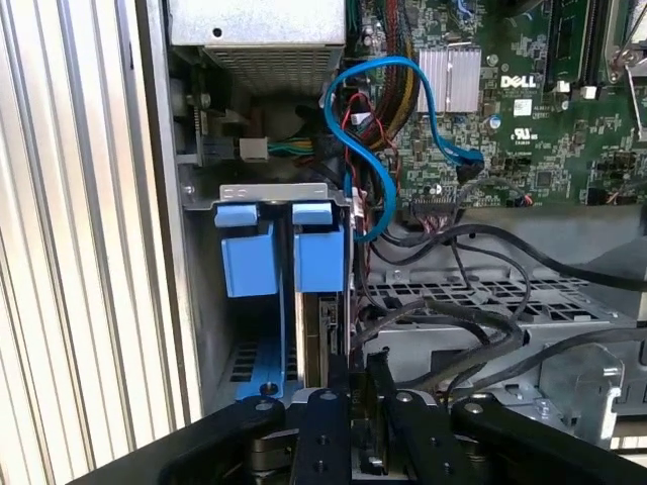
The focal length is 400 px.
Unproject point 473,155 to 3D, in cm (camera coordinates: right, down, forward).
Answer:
(11.2, -6.9, 29.7)

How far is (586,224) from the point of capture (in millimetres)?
333

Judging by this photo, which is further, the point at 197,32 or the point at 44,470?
the point at 44,470

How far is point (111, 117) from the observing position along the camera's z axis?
11.72 inches

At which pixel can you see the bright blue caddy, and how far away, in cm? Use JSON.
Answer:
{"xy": [249, 266], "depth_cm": 17.0}

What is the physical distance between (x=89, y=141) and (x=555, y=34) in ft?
1.14

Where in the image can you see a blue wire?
[389, 192]

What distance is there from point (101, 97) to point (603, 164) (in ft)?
1.26

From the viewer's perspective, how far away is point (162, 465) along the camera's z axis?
84 millimetres

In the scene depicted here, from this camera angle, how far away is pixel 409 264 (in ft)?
1.07

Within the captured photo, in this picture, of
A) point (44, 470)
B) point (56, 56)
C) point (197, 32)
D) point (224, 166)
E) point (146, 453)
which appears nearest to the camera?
point (146, 453)

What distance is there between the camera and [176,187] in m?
0.15

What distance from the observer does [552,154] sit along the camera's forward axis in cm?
30.5

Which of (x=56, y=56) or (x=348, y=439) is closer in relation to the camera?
(x=348, y=439)

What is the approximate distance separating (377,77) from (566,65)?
0.425 ft

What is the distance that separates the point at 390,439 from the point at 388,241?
8.55 inches

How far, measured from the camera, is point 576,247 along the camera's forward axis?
13.25 inches

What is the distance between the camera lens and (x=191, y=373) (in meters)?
0.17

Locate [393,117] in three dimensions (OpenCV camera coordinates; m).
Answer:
(0.042, -0.077, 0.235)
